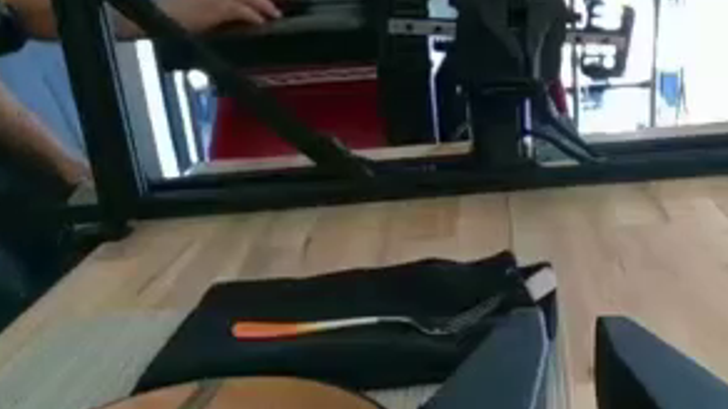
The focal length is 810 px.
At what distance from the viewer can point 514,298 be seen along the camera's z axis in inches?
20.01

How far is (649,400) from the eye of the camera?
0.244 ft

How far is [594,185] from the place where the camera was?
28.02 inches

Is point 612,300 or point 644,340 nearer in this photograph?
point 644,340

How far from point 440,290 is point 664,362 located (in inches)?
17.87

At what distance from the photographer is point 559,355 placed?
1.473 feet

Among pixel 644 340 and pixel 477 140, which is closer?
pixel 644 340

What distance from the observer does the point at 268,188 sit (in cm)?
77.3

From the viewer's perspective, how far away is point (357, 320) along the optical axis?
1.670 feet

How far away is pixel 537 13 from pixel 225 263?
300mm

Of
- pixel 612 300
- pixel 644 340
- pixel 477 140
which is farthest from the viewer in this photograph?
pixel 477 140

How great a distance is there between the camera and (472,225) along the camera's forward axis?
654mm

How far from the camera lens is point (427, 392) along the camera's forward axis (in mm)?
431

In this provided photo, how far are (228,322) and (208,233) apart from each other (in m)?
0.20

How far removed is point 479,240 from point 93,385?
0.29 meters

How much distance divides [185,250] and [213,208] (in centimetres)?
9.1

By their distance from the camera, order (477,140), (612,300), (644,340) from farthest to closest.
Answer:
1. (477,140)
2. (612,300)
3. (644,340)

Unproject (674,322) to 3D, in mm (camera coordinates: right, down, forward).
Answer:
(187, 71, 463)

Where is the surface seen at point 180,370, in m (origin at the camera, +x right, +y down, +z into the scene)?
(-0.102, 0.095, 0.485)

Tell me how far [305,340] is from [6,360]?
18.7cm

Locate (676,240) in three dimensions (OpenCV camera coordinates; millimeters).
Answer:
(234, 27, 576)

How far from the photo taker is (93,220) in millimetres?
746
